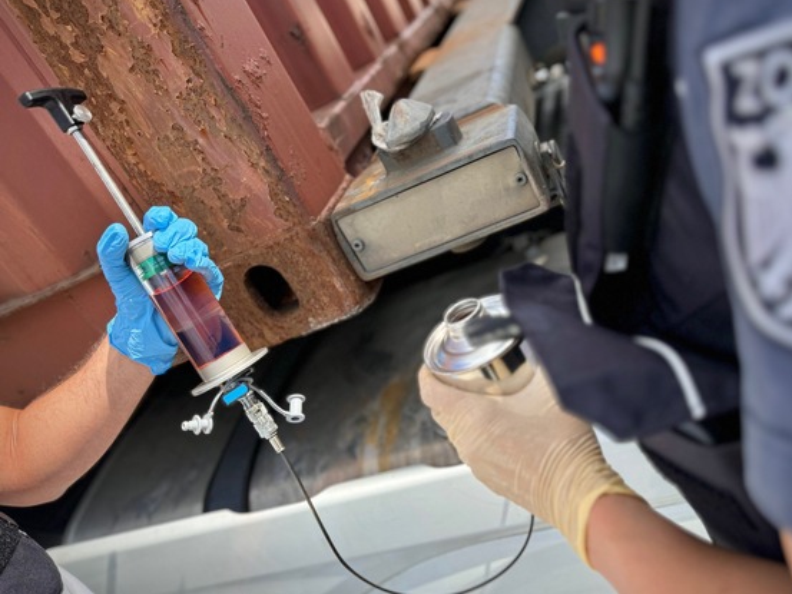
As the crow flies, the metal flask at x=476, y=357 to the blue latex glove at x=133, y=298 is 317 millimeters.
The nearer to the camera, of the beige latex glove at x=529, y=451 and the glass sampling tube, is the beige latex glove.
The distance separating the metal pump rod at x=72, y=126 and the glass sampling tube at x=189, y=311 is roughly 178 millimeters.
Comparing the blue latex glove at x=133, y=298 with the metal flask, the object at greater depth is the blue latex glove.
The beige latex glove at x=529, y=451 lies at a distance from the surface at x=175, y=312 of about 332 millimeters.
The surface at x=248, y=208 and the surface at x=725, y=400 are 500 millimeters apart.
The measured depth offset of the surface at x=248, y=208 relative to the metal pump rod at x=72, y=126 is 119 millimeters.
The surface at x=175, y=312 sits 799 millimeters from the camera.
